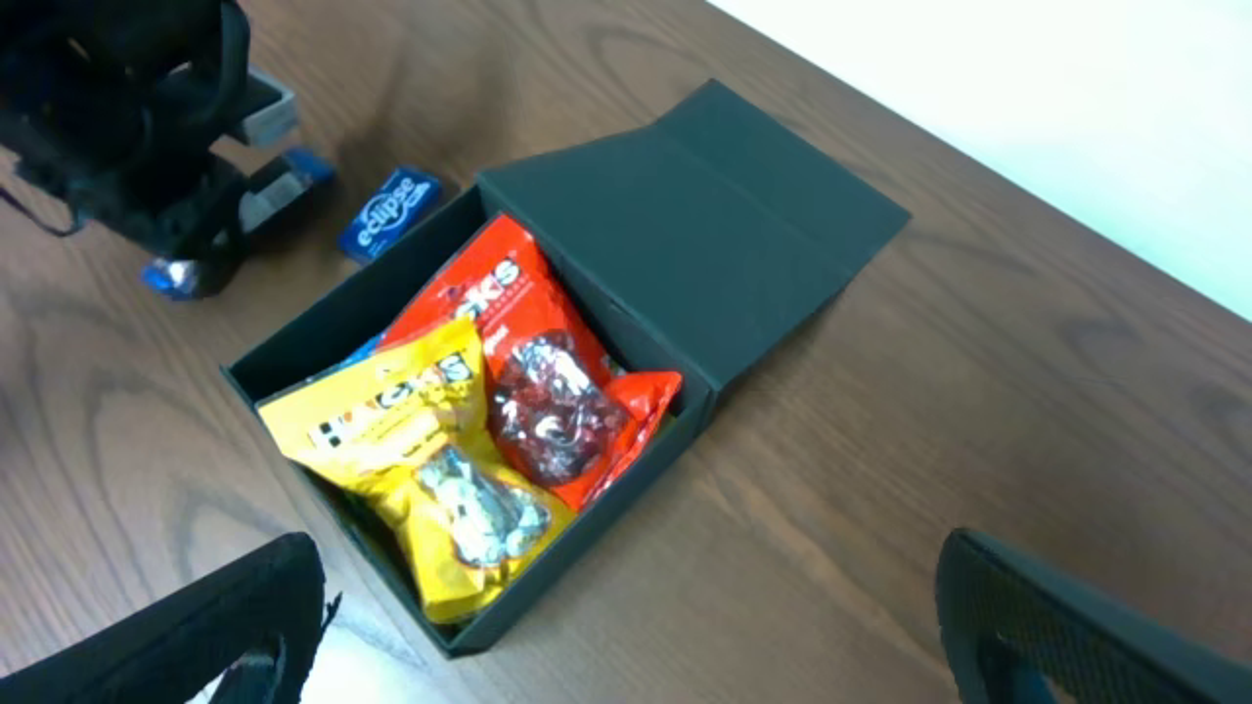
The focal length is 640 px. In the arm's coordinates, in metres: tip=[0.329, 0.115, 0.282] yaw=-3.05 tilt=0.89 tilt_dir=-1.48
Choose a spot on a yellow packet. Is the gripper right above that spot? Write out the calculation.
Yellow packet: at (380, 423)
Where the gripper would land: (620, 643)
Offset right in the image ≈ -0.121 m
Offset up in the image ≈ 0.095 m
Image right, in the arm's axes = (cos(yaw), sin(yaw)) = (cos(-3.05), sin(-3.05)) = (-0.996, -0.091)
Image up, in the arm's axes = (-sin(yaw), cos(yaw)) = (0.091, -0.996)
Move = offset right · image right + offset up · image up = -0.121 · (-0.996, -0.091) + 0.095 · (0.091, -0.996) = (0.129, -0.084) m
Goal = tip + move = (0.329, 0.115) + (0.129, -0.084) = (0.458, 0.031) m
Distance to move = √(0.129² + (-0.084)²) = 0.154 m
Lined up (within 0.02 m)? 0.154 ≥ 0.02, so no
